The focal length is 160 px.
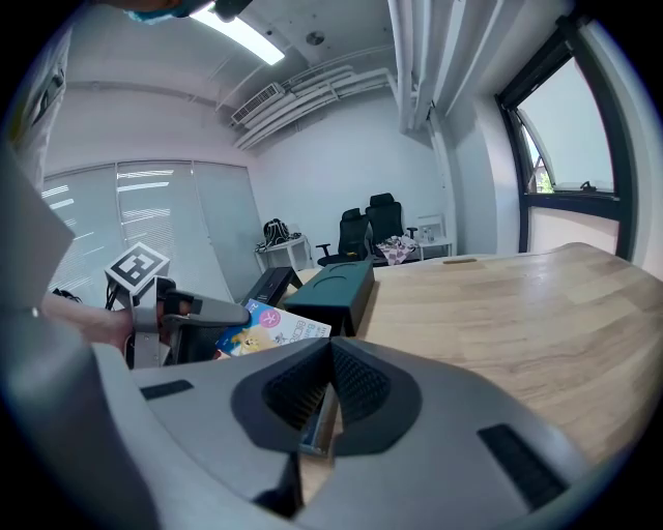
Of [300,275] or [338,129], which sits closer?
[300,275]

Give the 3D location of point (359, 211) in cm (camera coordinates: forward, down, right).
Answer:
(216.7, -71.3, 40.0)

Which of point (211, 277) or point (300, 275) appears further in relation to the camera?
point (211, 277)

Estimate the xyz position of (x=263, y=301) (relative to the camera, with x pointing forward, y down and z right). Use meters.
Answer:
(0.402, 0.111, -0.187)

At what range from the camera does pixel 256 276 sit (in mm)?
2771

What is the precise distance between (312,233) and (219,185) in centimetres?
183.7

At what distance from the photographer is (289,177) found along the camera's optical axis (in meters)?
2.606

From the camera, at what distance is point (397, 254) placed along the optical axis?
1.779 metres

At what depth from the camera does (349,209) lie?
7.928ft

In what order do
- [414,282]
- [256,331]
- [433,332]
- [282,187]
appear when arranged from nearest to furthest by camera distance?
1. [256,331]
2. [433,332]
3. [414,282]
4. [282,187]

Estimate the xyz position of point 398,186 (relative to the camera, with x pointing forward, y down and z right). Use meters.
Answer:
(2.062, -1.090, 0.968)

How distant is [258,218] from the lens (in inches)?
115.11

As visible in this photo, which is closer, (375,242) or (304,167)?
(375,242)

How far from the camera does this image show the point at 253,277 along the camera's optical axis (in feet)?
8.859

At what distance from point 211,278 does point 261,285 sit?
222.1 cm

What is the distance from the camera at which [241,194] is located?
2572mm

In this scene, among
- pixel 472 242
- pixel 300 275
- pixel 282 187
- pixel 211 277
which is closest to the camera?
pixel 300 275

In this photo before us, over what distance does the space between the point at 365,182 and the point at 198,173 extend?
2625 millimetres

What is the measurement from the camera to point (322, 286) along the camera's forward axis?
14.37 inches

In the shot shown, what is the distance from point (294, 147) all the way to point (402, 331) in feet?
10.379

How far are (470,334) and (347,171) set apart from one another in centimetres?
256.4

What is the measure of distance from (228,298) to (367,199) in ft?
8.860

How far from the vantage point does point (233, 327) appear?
18.2 cm
